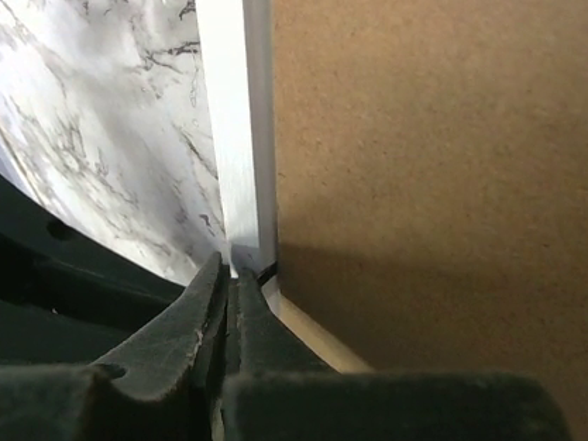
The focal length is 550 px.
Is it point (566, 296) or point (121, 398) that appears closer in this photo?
point (121, 398)

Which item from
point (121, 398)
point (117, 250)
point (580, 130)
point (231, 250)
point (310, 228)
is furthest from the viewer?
point (117, 250)

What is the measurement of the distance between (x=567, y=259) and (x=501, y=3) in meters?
0.033

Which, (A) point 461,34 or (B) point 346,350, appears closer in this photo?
(A) point 461,34

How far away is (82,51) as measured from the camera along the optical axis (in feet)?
0.691

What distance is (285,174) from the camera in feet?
0.378

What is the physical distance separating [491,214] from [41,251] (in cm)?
13.9

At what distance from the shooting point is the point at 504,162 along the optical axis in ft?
0.237

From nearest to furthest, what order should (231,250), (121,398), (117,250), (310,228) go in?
(121,398)
(310,228)
(231,250)
(117,250)

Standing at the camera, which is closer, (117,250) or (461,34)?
(461,34)

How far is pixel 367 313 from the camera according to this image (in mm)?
119

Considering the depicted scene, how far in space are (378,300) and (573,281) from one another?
0.147ft

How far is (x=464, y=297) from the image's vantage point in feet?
0.302

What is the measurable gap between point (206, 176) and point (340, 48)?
101 mm

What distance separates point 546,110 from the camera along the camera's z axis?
64 millimetres

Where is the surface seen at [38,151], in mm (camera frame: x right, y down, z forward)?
(-193, -52, 404)

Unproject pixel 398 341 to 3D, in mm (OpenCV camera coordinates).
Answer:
(21, 25, 116)

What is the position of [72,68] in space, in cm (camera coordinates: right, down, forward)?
(-9.6, -6.6, 23.2)

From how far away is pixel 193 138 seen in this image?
0.558 ft

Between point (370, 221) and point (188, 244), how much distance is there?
0.462 ft

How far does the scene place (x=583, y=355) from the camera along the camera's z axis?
7.9cm

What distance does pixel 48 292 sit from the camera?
0.590ft
